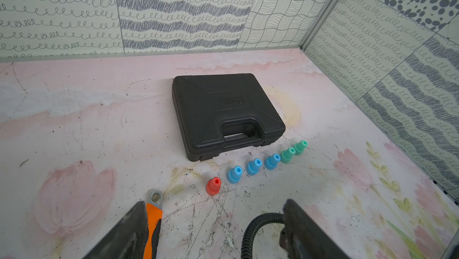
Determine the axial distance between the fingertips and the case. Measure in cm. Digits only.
29.8
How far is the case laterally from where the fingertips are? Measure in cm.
1.7 to the right
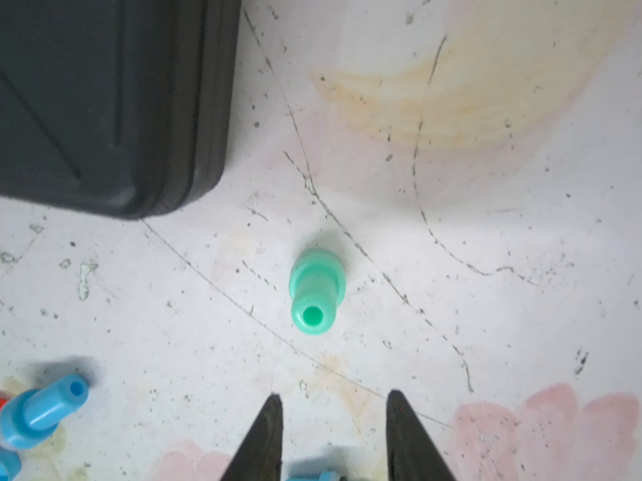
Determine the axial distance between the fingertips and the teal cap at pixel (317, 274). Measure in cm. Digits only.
5.1
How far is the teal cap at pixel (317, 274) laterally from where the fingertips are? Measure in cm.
0.7 to the left
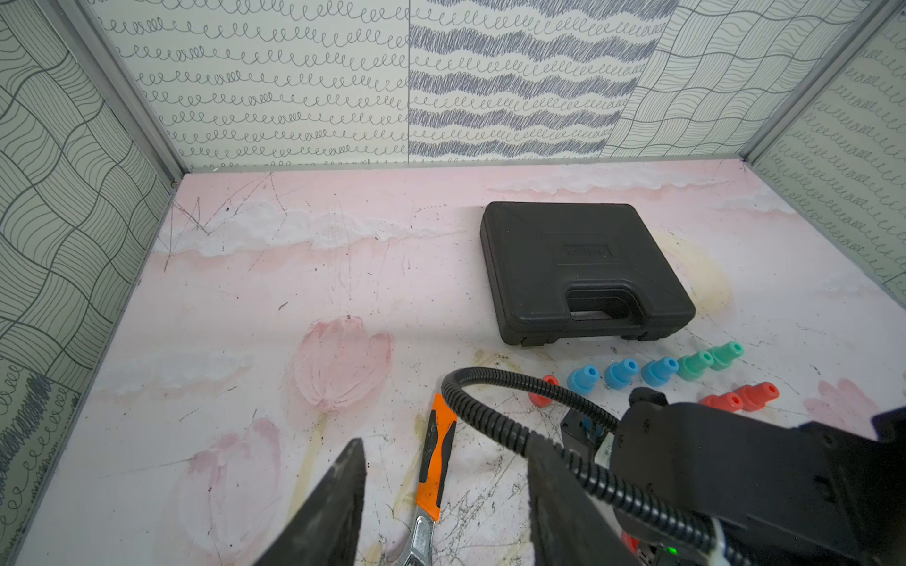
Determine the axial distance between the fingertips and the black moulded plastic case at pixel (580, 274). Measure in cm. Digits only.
28.2
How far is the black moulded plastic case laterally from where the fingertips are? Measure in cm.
16.2 to the right
